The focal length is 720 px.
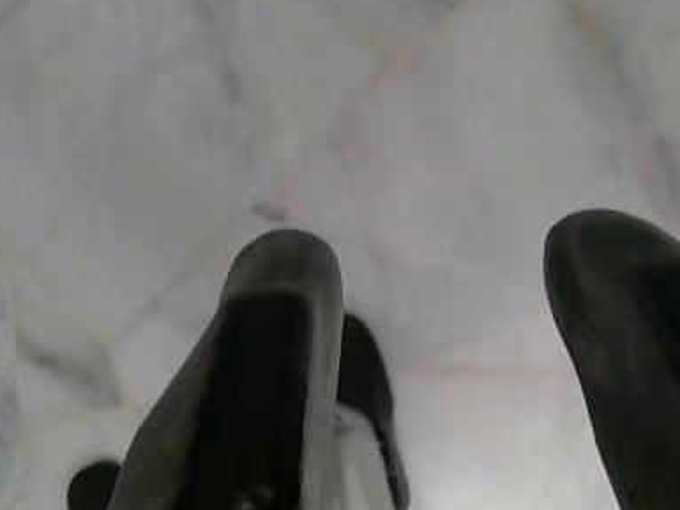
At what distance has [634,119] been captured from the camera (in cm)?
63.8

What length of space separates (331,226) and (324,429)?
0.586 m

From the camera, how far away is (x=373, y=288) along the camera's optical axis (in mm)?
660

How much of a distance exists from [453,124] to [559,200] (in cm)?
11.9

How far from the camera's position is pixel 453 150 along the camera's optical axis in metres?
0.654

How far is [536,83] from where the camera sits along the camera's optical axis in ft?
2.124

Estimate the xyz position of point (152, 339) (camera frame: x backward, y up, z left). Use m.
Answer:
(-0.681, -0.079, 0.175)

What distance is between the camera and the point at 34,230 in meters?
0.698

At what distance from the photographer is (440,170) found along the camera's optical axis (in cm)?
65.5

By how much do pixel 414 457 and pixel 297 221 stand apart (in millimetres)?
242

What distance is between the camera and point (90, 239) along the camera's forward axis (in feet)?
2.266

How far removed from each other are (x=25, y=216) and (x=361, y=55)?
0.357m

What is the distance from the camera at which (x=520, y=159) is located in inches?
25.51

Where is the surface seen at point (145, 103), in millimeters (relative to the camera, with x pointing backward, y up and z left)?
(-690, 146, 186)

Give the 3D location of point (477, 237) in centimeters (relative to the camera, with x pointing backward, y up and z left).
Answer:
(-65.0, 1.6, -12.7)

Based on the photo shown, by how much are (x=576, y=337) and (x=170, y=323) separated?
62.2 cm

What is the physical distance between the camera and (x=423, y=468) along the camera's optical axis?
2.146 ft

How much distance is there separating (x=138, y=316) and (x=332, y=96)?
0.277 metres
